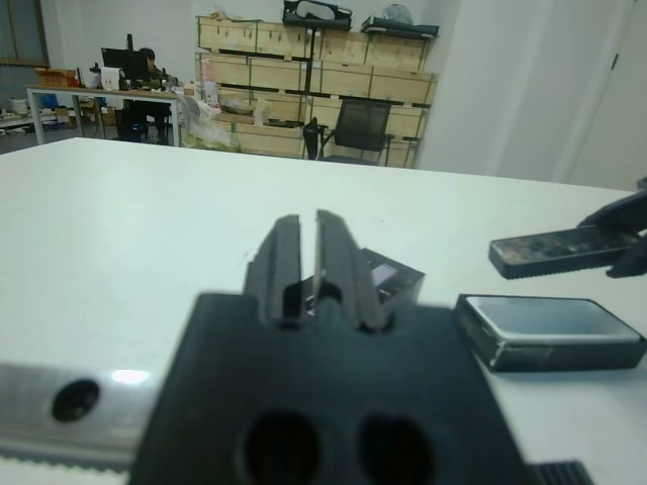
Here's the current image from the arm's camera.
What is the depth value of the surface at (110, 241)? 0.29 m
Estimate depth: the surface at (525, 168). 2.97 m
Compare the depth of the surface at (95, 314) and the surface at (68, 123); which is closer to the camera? the surface at (95, 314)
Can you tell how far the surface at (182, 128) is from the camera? 2.89 m
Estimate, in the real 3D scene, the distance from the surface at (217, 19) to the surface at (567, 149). 3.65 m
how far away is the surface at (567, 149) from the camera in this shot 2.85 m
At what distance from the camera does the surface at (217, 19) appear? 2.93 m
